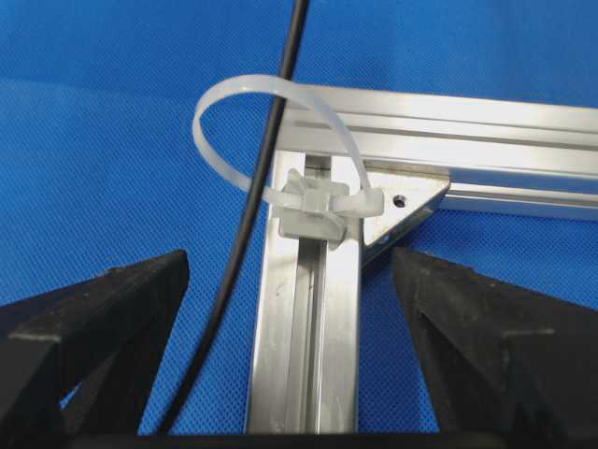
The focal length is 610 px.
How far does the camera sit from the grey corner bracket @ (411, 201) in centimeters? Number only. -> 19.4
Give me the range from the camera to point (491, 172). In centimeters, please. Number only. -> 19.6
Is point (22, 39) set back farther from the camera than point (311, 300)? Yes or no? -> Yes
Checking: how far is point (492, 227) from my camera right now in centimeters? Number only. -> 21.9
What's the spatial distance between point (369, 160) and point (311, 300) in centimeters? Number only. -> 5.1
